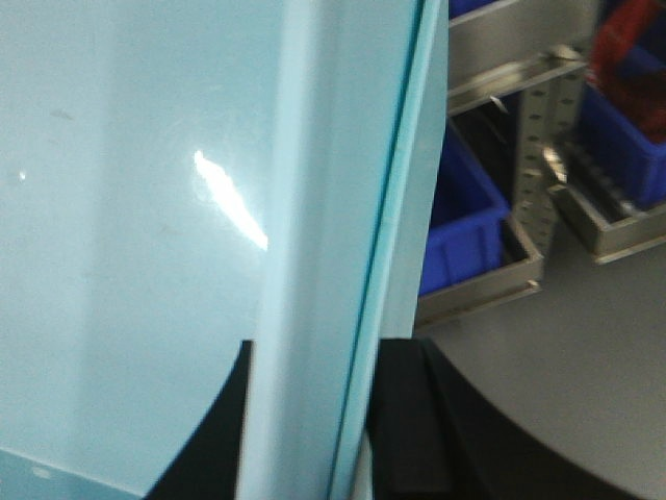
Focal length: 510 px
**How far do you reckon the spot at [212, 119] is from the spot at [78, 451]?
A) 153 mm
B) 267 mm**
A

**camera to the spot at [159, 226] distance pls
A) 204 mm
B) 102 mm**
A

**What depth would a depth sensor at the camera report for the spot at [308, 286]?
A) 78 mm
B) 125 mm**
A

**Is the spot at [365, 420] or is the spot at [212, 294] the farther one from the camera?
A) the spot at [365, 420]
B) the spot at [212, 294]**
B

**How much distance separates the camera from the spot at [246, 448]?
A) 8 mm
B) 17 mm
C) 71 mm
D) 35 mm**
C

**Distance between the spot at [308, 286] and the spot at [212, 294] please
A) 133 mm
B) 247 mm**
A

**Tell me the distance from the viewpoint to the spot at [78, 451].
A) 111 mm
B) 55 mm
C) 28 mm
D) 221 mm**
D

